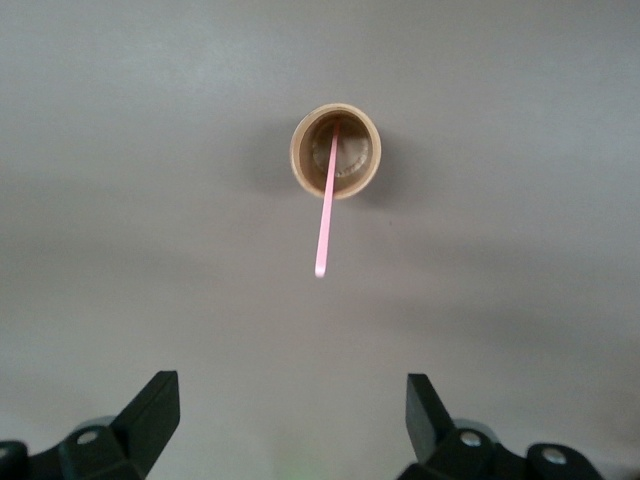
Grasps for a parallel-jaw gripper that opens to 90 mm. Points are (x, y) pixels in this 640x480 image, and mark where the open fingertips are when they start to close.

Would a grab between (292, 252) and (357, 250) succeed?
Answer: Yes

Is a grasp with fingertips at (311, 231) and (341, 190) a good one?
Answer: No

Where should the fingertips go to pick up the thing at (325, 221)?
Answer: [[300, 214], [351, 209]]

